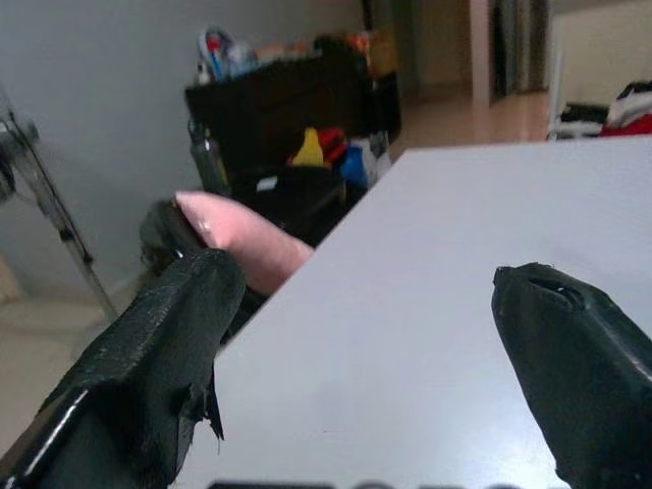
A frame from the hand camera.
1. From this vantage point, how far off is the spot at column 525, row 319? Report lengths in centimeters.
9 cm
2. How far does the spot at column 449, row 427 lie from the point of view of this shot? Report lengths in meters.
0.23 m
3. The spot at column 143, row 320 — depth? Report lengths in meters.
0.07 m
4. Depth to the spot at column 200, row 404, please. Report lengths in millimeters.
79 mm
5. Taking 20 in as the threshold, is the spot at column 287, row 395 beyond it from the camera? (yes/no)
no
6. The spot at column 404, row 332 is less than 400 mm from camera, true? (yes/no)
yes
